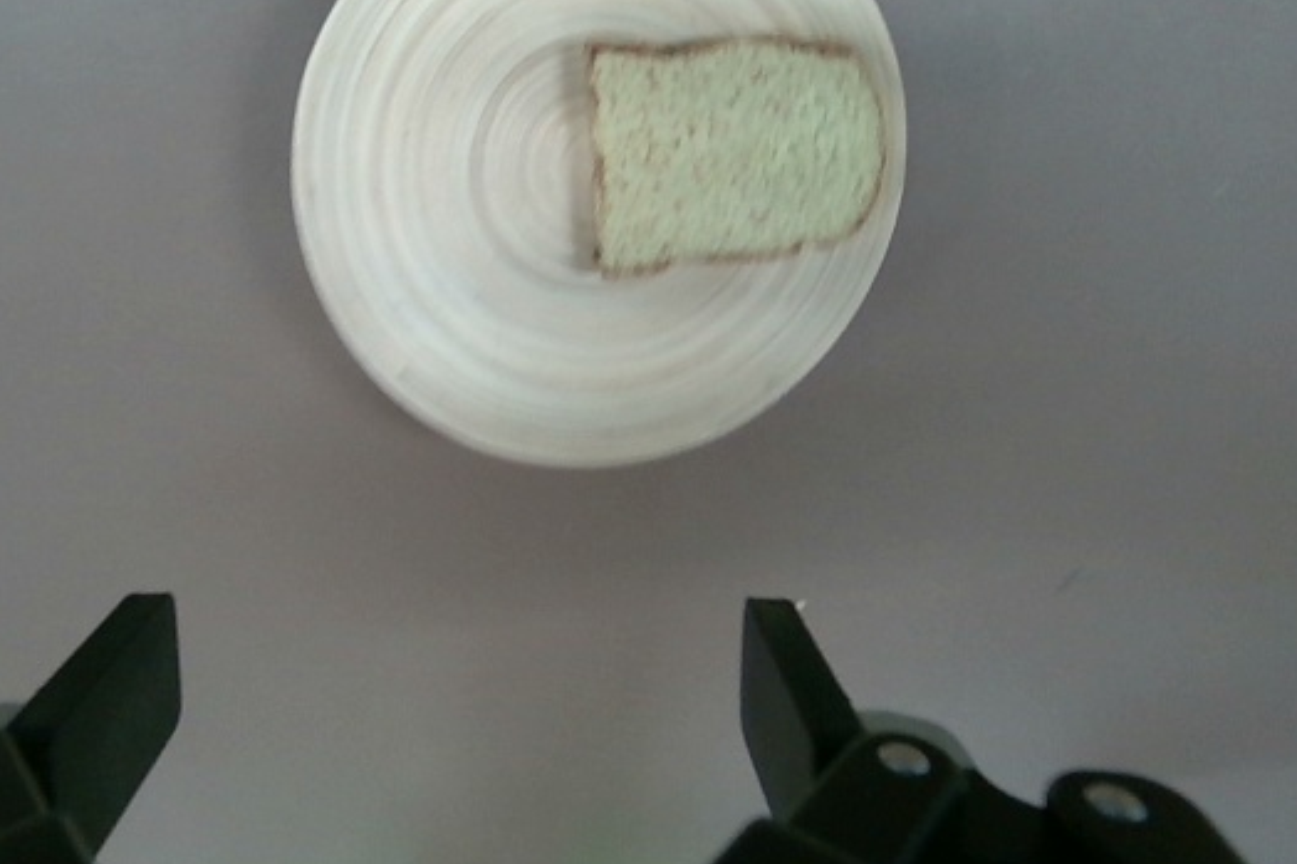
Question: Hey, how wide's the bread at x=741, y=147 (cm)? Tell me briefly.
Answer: Maybe 13.8 cm.

